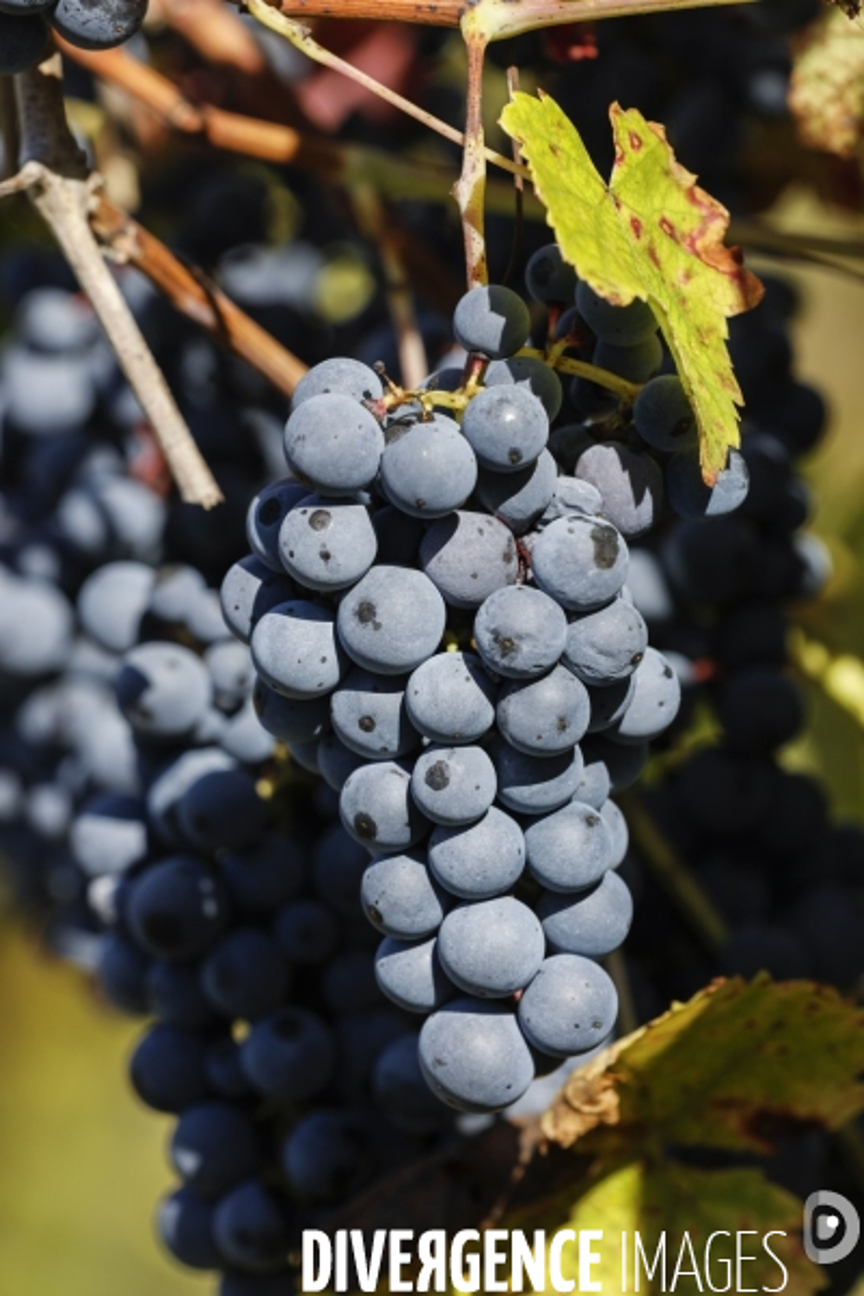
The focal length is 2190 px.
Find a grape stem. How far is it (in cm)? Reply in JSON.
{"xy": [474, 158], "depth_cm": 29.9}
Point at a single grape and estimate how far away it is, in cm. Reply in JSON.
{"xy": [476, 1055], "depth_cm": 30.6}
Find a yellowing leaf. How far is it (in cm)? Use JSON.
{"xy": [649, 247], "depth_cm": 30.5}
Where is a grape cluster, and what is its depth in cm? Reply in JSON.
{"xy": [463, 681], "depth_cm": 29.6}
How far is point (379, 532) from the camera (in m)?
0.301
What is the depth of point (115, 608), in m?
0.403
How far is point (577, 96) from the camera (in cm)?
42.7
